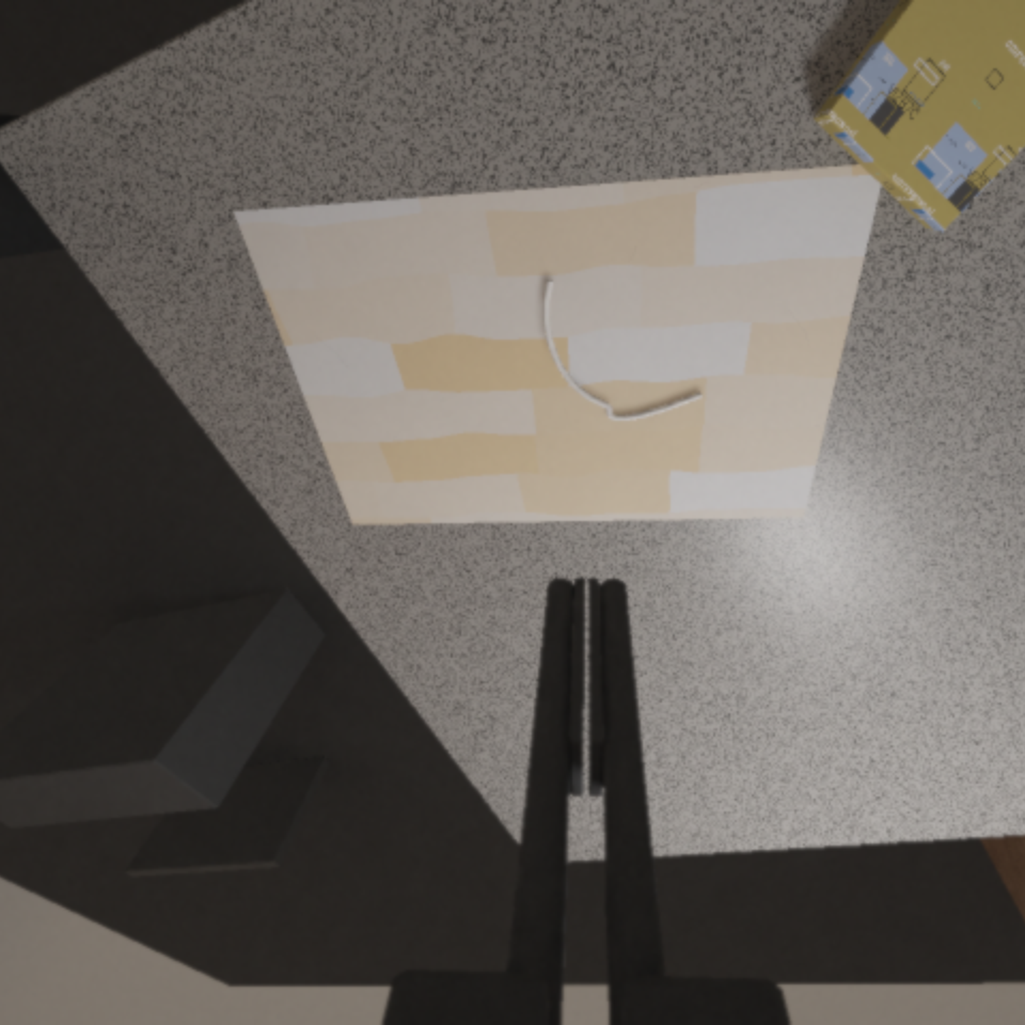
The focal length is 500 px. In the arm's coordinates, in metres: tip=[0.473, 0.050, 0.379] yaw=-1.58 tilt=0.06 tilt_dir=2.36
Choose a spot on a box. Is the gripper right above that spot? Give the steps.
Box: at (959, 95)
Where the gripper would land: (604, 309)
Gap right in the image ≈ 0.186 m
Gap up in the image ≈ 0.113 m
Image right, in the arm's axes = (cos(yaw), sin(yaw)) = (cos(-1.58), sin(-1.58)) = (-0.009, -1.000)
Image up, in the arm's axes = (-sin(yaw), cos(yaw)) = (1.000, -0.009)
Move = gap right · image right + gap up · image up = 0.186 · (-0.009, -1.000) + 0.113 · (1.000, -0.009) = (0.111, -0.187) m
Goal = tip + move = (0.473, 0.050) + (0.111, -0.187) = (0.584, -0.137) m
Distance to move = √(0.111² + (-0.187)²) = 0.217 m
Lined up (within 0.02 m)? 0.217 ≥ 0.02, so no
